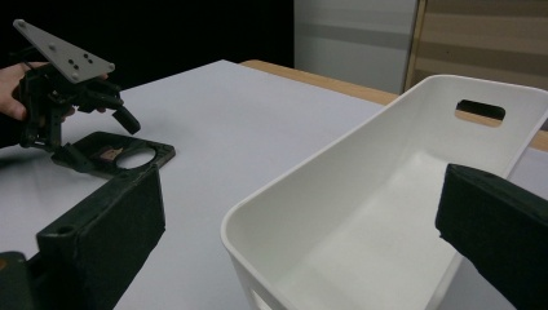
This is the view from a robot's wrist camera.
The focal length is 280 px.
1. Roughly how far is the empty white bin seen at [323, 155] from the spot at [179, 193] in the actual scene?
Close to 7 in.
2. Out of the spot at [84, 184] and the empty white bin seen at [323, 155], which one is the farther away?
I think the spot at [84, 184].
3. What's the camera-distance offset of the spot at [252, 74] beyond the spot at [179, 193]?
Looks like 13 in.
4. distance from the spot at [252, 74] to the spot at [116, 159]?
They're about 15 in apart.
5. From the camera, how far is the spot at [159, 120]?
19 in.
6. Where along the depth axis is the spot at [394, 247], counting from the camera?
Its depth is about 9 in.
